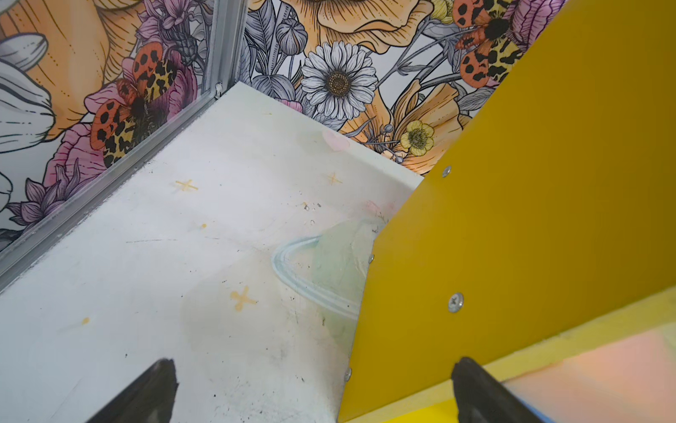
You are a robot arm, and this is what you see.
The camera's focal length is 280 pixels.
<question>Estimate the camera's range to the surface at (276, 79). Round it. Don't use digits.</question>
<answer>Fifty centimetres.</answer>
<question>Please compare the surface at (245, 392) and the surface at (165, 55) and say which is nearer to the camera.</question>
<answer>The surface at (245, 392).</answer>
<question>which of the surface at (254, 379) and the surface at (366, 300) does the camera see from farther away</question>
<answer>The surface at (366, 300).</answer>
